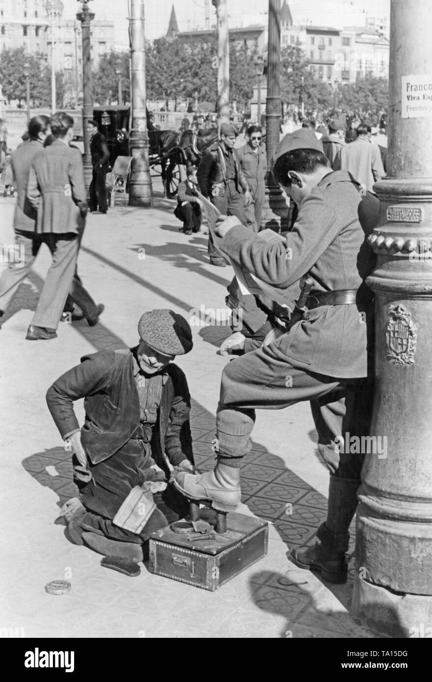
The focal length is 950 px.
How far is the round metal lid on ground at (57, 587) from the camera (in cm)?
394.1
